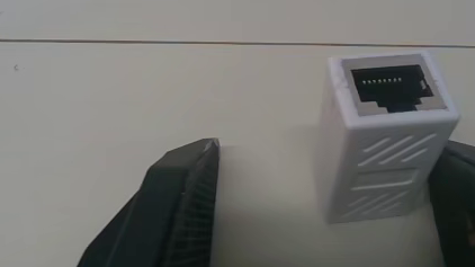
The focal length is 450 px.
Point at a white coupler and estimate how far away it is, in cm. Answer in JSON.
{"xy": [388, 136], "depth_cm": 7.7}
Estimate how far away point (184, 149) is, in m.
0.095
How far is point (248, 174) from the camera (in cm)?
10.0
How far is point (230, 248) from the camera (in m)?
0.091
